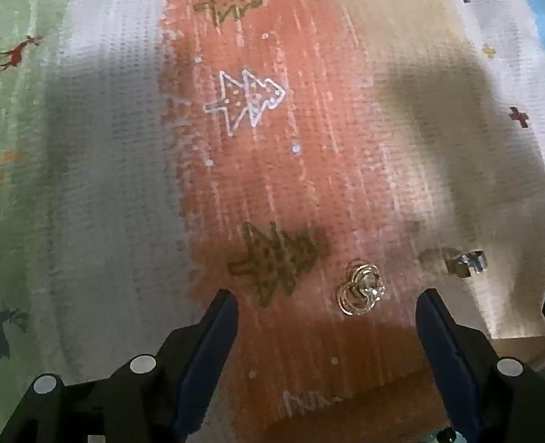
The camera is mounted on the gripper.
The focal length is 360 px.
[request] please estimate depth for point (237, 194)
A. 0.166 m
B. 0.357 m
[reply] A
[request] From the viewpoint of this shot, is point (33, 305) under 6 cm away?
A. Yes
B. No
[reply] B
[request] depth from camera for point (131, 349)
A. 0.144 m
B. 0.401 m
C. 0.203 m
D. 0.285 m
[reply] A
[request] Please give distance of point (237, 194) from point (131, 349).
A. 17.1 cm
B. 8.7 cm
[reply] B
